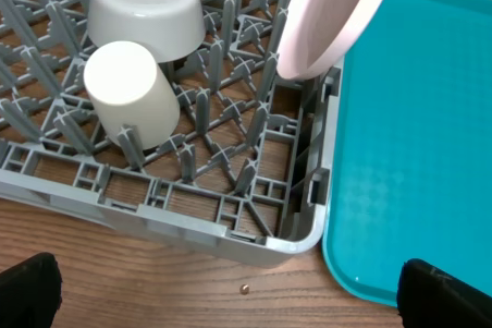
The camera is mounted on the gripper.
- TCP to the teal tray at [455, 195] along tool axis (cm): 25.3
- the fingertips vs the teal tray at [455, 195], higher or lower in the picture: lower
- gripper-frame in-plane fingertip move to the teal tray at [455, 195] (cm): right: 24.6 and down: 14.4
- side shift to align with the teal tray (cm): right: 24.6
